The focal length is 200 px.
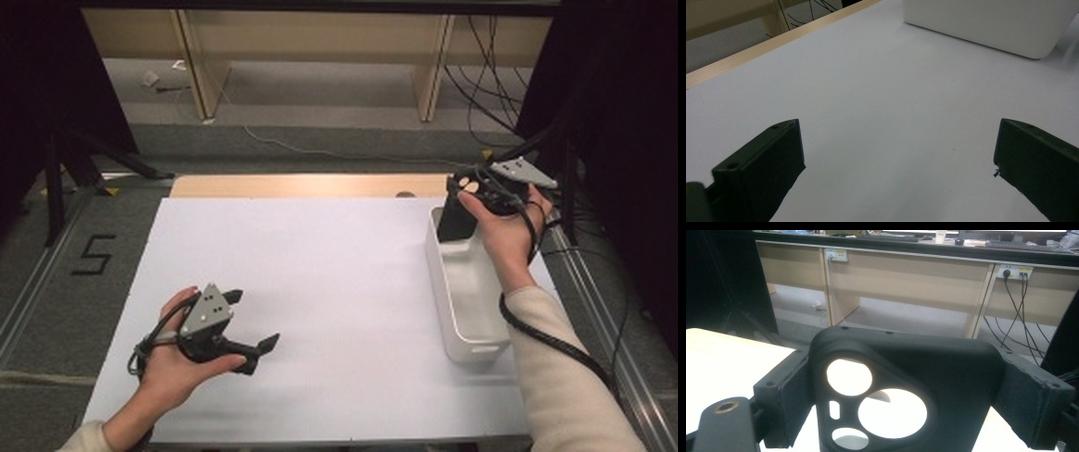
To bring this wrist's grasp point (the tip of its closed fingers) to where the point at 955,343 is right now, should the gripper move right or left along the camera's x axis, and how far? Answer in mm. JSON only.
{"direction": "right", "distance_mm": 21}

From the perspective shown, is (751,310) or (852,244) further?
(751,310)

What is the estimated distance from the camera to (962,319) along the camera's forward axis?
2031mm

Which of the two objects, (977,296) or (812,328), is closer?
(977,296)

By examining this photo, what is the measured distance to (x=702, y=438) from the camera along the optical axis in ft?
0.163

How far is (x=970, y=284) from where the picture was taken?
1.336 metres

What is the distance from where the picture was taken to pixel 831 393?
87 millimetres

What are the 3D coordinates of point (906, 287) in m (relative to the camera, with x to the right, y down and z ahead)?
(0.172, -0.396, 1.466)

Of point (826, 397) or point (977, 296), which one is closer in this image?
point (826, 397)

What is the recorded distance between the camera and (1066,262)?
2.649 feet

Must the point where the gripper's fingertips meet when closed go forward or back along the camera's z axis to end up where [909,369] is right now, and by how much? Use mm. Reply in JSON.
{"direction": "back", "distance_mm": 31}

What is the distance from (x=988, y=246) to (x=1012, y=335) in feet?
2.577

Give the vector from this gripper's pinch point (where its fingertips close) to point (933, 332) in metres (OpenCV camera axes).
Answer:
(0.452, -0.088, 1.696)

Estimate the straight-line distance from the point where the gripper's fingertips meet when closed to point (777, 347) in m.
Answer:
0.432

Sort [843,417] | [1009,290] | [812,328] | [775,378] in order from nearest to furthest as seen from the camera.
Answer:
[775,378]
[843,417]
[1009,290]
[812,328]

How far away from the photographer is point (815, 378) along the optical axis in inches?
3.35

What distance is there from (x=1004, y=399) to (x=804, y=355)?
0.288ft

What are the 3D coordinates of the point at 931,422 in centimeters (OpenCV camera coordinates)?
(2.1, 3.6, 8.9)

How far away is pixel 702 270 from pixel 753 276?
0.275 m

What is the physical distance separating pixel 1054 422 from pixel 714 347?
1.921 ft

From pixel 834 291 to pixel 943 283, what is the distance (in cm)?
86.0

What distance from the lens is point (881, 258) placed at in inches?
55.12

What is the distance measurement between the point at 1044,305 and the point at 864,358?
62.52 inches

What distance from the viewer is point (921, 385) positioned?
0.084 m

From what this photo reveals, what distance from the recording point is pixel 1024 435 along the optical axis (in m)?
0.076

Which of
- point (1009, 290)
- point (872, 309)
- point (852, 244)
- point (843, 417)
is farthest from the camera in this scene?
point (872, 309)

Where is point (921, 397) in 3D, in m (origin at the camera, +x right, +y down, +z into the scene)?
(0.016, 0.023, 0.084)
